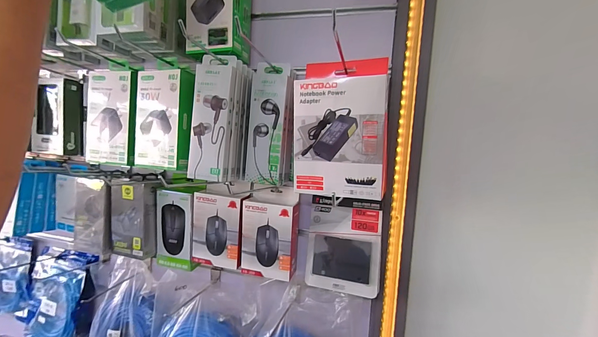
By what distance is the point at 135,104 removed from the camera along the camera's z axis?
1.567 ft

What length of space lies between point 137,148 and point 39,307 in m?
0.51

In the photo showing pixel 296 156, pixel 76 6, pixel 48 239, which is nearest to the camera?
pixel 296 156

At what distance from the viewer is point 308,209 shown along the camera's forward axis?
526 millimetres

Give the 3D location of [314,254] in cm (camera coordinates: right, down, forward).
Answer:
(2.8, 15.7, 50.1)

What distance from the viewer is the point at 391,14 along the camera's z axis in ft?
1.52

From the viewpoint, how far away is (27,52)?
0.19m

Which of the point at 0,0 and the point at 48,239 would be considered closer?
the point at 0,0

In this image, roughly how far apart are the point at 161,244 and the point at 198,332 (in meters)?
0.19

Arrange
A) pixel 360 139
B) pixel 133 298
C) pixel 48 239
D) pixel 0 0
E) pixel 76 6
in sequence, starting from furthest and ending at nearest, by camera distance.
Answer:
pixel 48 239 → pixel 133 298 → pixel 76 6 → pixel 360 139 → pixel 0 0

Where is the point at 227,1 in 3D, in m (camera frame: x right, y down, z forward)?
(-0.117, -0.273, 0.452)

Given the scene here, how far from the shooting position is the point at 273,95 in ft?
1.47

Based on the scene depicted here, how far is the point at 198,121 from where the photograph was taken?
17.20 inches

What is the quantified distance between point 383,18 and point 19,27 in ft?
1.53

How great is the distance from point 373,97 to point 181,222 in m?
0.42

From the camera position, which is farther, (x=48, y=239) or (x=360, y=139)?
(x=48, y=239)

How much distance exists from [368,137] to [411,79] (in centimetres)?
16.6

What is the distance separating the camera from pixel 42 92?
59.2 centimetres

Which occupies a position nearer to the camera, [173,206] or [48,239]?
[173,206]

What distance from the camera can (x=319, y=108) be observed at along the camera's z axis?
40.8cm

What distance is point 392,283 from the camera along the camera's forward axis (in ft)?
1.67

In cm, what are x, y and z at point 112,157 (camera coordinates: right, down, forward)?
(-33.9, -2.1, 50.1)

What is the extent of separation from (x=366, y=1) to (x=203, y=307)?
0.64m
